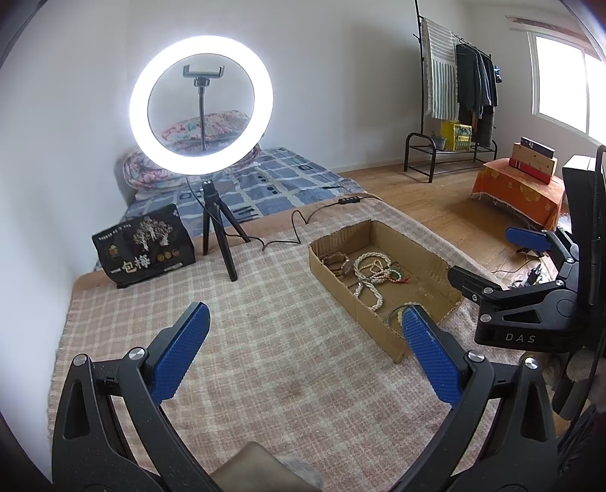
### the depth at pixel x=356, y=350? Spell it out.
Thirty centimetres.

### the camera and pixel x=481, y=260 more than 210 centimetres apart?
No.

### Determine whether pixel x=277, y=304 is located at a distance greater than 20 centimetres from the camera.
Yes.

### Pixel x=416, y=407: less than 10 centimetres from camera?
No.

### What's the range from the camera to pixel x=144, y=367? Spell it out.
Six centimetres.

